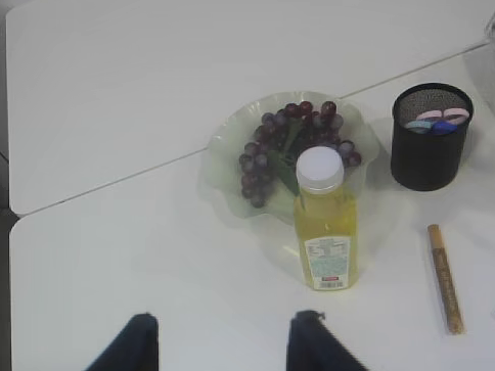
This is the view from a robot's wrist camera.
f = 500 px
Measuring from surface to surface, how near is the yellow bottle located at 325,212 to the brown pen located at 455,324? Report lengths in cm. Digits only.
8.5
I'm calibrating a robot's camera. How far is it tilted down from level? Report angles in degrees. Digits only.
52
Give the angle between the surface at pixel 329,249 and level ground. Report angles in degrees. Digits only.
89
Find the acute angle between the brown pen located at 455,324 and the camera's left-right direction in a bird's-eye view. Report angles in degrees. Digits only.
90
